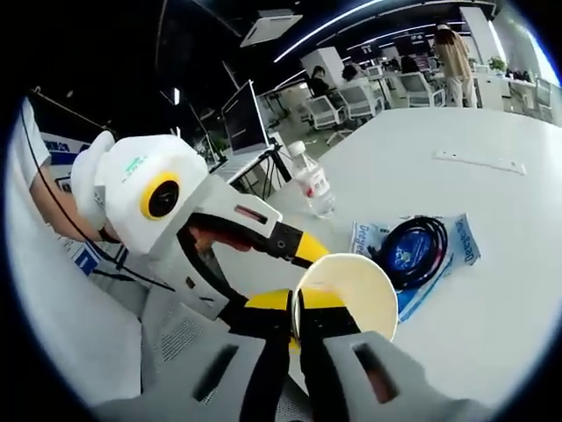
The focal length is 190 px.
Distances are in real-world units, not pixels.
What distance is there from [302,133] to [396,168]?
4795 millimetres

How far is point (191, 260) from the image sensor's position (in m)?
0.112

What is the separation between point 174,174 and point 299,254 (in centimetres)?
9.7

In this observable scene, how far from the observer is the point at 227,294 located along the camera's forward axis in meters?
0.109

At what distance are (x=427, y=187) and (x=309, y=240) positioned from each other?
341 millimetres

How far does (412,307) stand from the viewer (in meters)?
0.169

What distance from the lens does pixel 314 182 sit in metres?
0.357

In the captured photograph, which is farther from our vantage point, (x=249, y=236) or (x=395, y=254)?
(x=395, y=254)

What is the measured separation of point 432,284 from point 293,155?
31.6cm

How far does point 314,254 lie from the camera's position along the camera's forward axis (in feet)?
0.435

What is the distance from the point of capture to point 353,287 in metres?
0.112

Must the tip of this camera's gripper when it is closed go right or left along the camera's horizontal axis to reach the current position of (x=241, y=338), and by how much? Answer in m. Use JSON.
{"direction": "left", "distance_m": 0.029}

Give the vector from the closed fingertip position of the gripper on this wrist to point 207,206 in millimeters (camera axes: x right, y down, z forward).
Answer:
(-73, -55, 1)

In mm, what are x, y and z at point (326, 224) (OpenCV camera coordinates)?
(77, 42, 391)

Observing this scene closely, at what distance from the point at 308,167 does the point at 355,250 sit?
0.574 ft

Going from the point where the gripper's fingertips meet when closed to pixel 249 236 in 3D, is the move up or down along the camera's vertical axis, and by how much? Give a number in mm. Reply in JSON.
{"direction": "up", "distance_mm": 31}

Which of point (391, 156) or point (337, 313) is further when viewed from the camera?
point (391, 156)

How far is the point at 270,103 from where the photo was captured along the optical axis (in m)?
5.115

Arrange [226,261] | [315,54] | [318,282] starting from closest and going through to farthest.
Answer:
[318,282], [226,261], [315,54]

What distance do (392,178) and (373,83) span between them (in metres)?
3.511

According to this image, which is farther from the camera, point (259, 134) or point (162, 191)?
point (259, 134)

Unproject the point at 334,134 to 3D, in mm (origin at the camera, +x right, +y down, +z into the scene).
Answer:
(821, -1309, 3232)

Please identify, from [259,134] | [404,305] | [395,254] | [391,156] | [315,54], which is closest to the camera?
[404,305]

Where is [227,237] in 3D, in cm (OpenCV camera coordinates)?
(-5.5, 2.9, 15.5)

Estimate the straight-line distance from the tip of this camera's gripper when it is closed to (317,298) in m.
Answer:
0.042

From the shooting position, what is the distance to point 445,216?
0.242m

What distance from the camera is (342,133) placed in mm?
3174
